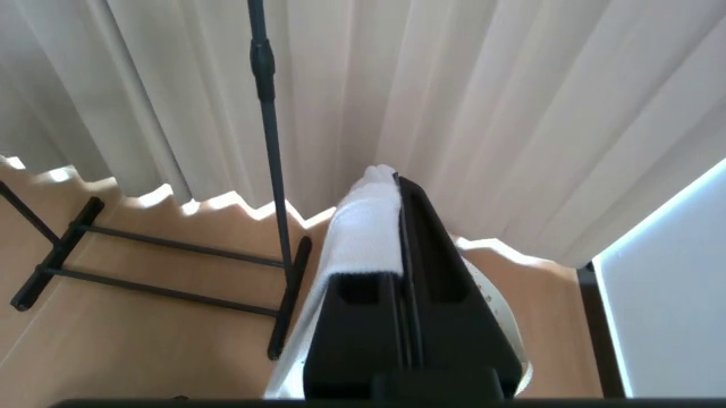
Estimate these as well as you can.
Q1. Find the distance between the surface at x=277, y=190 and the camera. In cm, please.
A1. 76.2 centimeters

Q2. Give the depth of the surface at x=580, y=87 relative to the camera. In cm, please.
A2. 78.7 centimeters

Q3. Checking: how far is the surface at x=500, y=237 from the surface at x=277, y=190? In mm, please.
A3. 868 millimeters

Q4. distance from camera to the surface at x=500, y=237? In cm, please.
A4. 130.1 centimeters

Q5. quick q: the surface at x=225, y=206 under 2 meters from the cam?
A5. Yes

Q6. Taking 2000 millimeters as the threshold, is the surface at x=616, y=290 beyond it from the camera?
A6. No

